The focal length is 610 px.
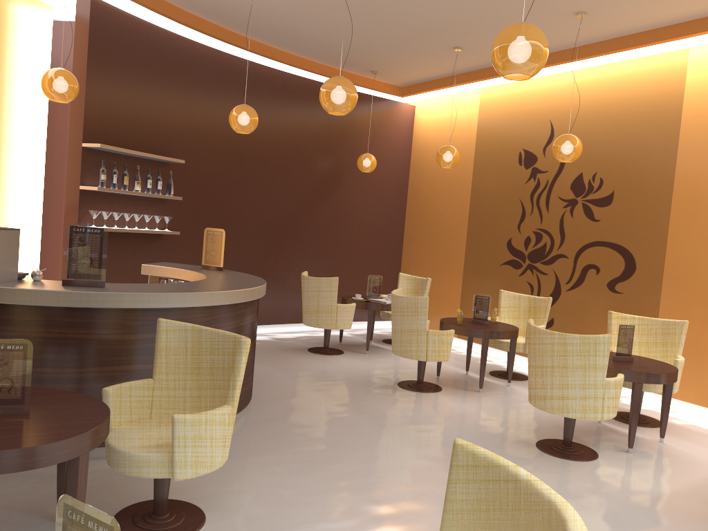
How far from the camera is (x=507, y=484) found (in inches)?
67.8

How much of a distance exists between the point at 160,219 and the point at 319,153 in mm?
2973

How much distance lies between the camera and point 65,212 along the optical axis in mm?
6536

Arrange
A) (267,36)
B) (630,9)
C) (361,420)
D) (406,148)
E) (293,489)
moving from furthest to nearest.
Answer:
(406,148) > (267,36) > (630,9) > (361,420) > (293,489)

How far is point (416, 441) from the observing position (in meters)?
4.84

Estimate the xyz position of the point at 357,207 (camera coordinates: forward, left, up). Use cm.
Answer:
(995, -6, 94)

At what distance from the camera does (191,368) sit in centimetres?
352

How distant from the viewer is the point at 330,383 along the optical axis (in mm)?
6401

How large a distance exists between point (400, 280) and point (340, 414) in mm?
4268

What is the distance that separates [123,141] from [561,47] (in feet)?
17.2

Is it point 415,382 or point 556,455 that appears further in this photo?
point 415,382

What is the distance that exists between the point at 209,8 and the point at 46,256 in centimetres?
355

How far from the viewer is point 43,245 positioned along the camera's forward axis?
7498 mm

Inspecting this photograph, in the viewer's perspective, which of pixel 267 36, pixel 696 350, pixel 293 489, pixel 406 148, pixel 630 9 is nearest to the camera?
pixel 293 489

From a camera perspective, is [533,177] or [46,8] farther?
[533,177]

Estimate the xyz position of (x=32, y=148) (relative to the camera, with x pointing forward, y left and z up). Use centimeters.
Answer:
(676, 355, 128)

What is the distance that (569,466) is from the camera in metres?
4.57

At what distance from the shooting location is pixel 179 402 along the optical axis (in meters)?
3.52

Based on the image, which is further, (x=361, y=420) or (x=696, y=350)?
(x=696, y=350)

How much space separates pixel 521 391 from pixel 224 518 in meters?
4.27

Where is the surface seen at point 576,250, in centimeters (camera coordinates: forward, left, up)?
(769, -279, 19)

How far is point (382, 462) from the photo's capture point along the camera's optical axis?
4.34m

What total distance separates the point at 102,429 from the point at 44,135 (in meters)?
5.30
